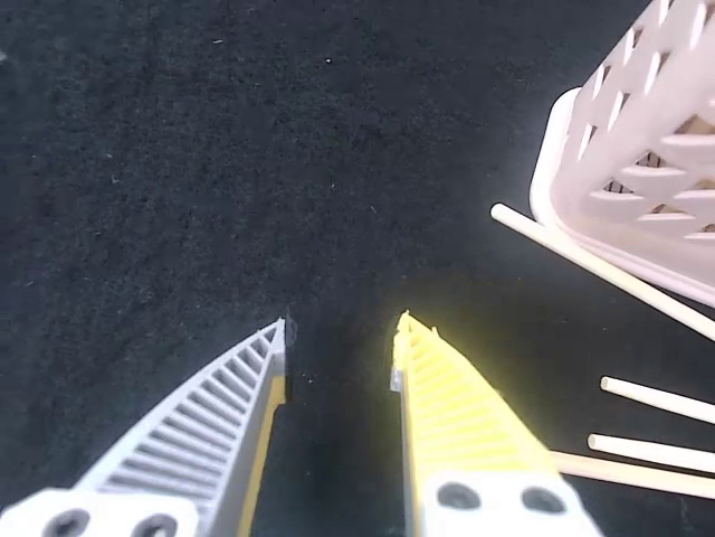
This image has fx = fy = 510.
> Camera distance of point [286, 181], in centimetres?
18 centimetres
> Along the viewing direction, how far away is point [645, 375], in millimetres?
170 millimetres
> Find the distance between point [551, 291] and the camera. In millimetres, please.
177 millimetres
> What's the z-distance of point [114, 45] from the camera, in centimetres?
18 centimetres
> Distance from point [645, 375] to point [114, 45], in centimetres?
22 centimetres
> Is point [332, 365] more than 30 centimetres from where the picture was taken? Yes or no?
no
